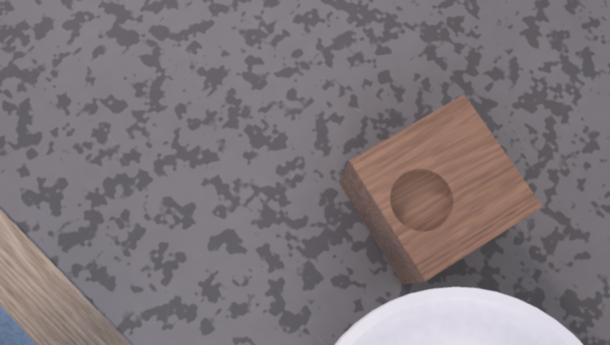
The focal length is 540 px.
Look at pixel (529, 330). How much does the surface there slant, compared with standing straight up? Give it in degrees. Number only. 11
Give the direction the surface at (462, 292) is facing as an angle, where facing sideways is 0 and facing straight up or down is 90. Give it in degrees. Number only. 90
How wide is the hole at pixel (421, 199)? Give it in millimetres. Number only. 34
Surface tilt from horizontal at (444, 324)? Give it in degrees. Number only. 52
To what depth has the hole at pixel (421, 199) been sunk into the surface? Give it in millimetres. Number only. 6
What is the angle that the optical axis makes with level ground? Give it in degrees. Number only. 77
